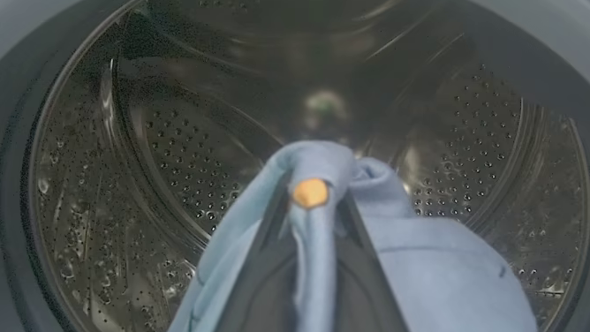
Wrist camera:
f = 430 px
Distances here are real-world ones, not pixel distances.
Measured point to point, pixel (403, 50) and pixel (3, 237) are 33.3 cm apart.
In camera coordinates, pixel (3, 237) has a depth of 21.4 cm.
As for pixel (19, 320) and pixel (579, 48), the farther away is pixel (19, 320).
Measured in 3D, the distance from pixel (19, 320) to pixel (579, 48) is 26.2 cm.
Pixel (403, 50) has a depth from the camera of 39.9 cm.
